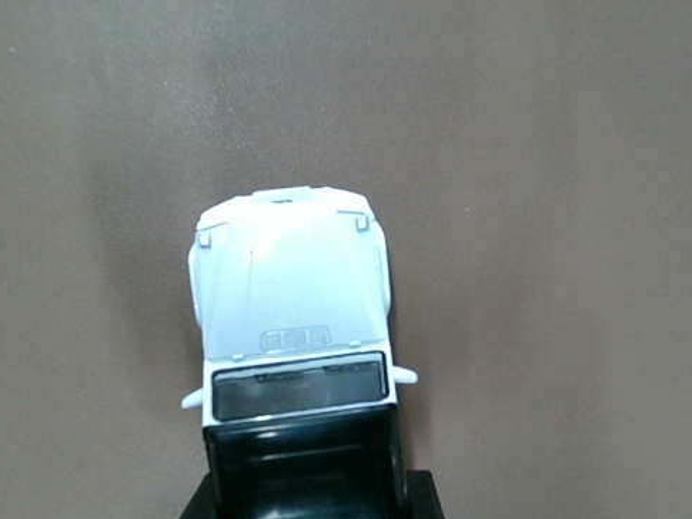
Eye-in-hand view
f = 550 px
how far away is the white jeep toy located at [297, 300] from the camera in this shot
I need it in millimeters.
The depth is 137 millimeters.

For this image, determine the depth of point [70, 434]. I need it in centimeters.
Estimated at 16.8 centimeters.

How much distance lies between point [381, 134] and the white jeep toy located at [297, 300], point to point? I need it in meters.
My estimate is 0.062 meters.

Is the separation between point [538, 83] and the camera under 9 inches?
Yes

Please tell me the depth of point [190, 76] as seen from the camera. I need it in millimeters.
Its depth is about 166 millimeters.

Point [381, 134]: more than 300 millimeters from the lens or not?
No

